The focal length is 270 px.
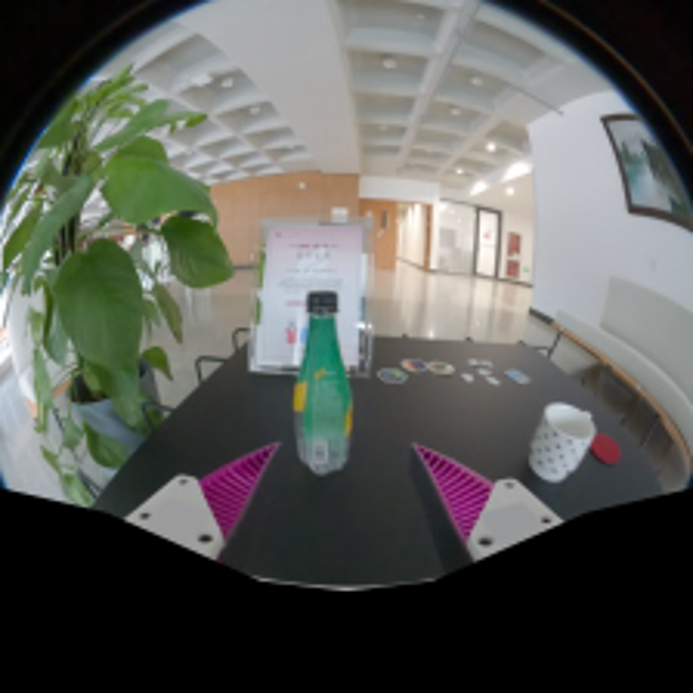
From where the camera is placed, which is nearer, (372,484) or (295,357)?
(372,484)

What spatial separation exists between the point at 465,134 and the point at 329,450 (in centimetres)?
523.7

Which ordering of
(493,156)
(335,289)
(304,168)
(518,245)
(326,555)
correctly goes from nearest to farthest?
(326,555) < (335,289) < (493,156) < (304,168) < (518,245)

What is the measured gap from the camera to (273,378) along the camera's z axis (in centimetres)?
52.5

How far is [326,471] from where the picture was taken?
0.296 m

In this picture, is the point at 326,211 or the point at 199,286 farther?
the point at 326,211

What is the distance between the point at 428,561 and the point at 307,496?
0.149 meters

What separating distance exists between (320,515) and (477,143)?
236.70 inches

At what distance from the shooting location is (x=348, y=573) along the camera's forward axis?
6.81 inches

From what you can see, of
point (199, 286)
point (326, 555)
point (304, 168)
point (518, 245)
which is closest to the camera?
point (326, 555)

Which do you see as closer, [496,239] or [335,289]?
[335,289]

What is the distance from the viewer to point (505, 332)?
8.045 feet

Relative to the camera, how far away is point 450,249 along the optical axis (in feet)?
23.352

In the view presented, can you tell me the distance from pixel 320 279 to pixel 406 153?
6.056 metres

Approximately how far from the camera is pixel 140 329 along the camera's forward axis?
356mm

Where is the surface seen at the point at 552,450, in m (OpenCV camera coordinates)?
(0.257, 0.131, 0.243)

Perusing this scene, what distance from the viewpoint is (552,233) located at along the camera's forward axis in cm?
240.3

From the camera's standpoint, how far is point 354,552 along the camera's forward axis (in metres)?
0.198

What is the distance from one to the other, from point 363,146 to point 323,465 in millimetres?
6511

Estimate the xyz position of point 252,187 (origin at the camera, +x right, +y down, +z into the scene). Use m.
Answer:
(-2.796, -4.681, 6.634)

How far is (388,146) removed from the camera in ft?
15.756

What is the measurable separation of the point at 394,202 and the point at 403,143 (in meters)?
2.603

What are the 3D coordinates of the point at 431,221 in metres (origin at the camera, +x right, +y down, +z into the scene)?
(2.397, -3.528, 6.835)
